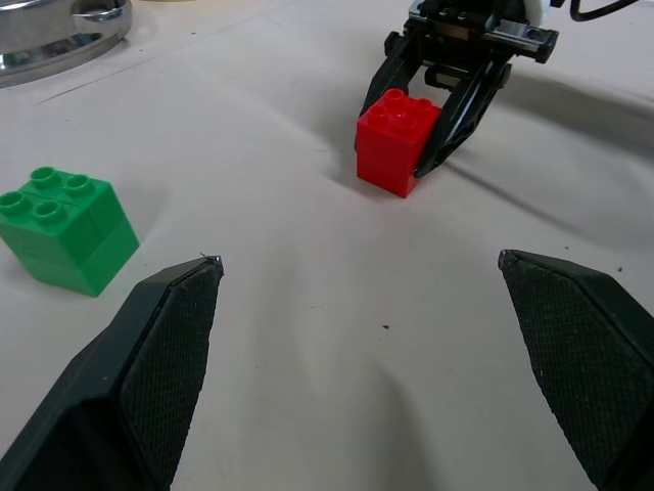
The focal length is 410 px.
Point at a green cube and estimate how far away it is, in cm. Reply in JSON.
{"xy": [66, 230], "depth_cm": 14.8}
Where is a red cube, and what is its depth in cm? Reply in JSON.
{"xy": [398, 139], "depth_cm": 19.0}
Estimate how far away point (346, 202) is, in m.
0.218
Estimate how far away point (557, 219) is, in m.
0.206
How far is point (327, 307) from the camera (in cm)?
17.0
